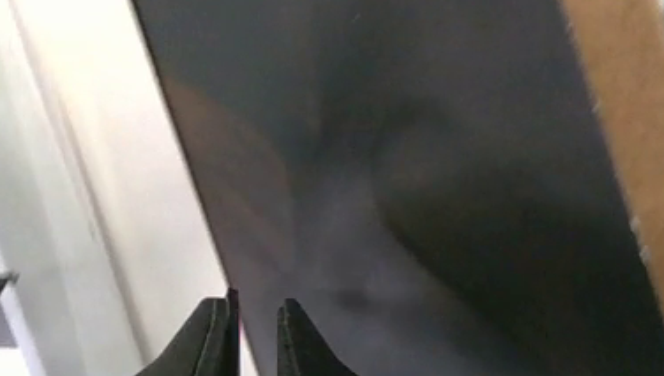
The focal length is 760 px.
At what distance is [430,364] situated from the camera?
14.2 centimetres

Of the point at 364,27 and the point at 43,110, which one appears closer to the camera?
the point at 364,27

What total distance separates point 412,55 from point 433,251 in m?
0.034

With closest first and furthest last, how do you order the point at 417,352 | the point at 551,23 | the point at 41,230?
the point at 551,23 → the point at 417,352 → the point at 41,230

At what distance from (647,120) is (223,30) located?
0.265 feet

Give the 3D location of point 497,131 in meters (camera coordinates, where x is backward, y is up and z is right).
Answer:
(-0.120, 0.009, 0.025)

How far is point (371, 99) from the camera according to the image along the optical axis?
133mm

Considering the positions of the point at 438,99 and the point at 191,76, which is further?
the point at 191,76

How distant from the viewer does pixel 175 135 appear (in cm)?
16.9

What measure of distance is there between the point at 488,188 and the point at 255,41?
0.053 metres

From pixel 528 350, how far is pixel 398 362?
0.028 meters

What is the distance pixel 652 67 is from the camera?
0.104 meters

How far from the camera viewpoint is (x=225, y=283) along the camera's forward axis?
0.174 metres

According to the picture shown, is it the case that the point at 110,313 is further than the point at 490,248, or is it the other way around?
the point at 110,313

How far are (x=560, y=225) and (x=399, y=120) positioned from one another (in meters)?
0.031

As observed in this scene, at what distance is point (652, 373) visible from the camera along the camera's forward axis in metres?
0.116

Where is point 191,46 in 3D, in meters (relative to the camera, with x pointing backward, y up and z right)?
(-0.157, 0.029, -0.029)

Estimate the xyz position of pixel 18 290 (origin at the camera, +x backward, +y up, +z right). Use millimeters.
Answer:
(-178, -25, -77)

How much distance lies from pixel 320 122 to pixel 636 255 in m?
0.058

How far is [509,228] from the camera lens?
0.123 m

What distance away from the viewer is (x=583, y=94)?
11.0cm

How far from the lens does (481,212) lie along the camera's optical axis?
0.413 feet

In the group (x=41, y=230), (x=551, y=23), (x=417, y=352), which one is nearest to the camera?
(x=551, y=23)
